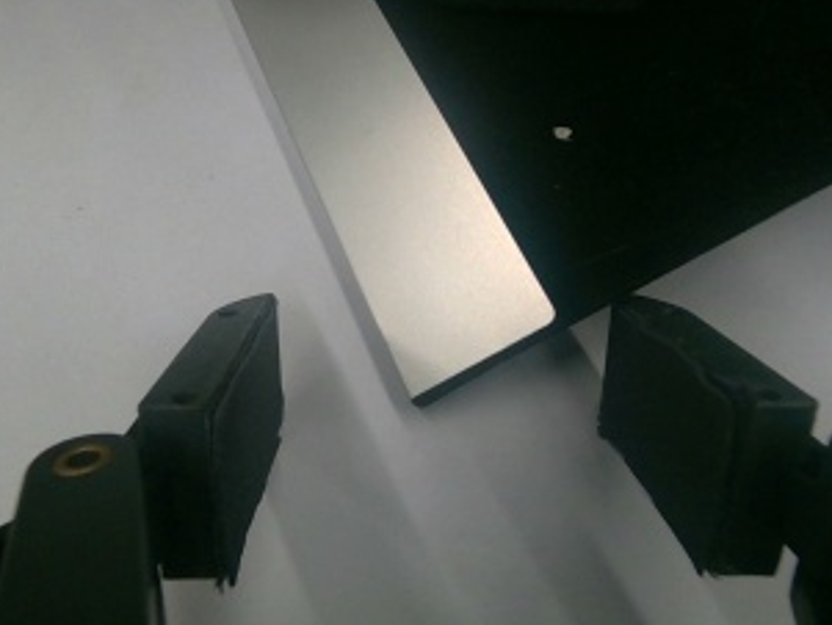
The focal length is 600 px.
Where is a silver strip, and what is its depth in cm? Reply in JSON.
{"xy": [454, 297], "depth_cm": 11.5}
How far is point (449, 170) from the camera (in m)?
0.12
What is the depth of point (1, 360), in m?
0.11
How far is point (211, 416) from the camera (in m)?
0.06
